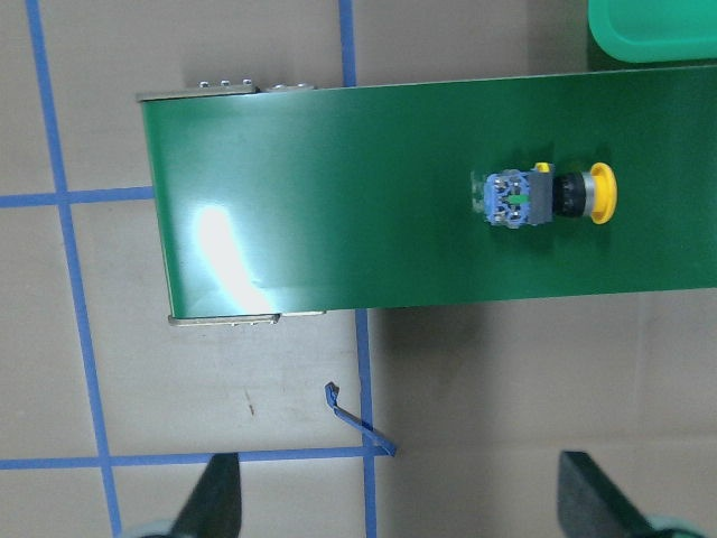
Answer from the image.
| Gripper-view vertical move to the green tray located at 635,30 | up |
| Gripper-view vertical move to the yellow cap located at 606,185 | up |
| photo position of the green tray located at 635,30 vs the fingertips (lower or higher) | higher |
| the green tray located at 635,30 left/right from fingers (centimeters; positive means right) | 19.8 |
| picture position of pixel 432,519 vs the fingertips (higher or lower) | lower |
